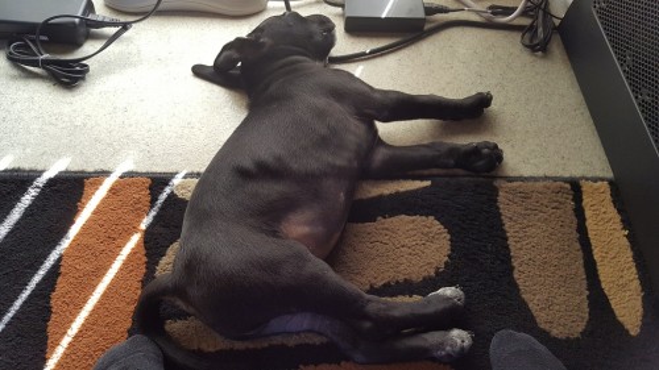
From the lens, the black dog at (305, 204) is about 149 centimeters away.
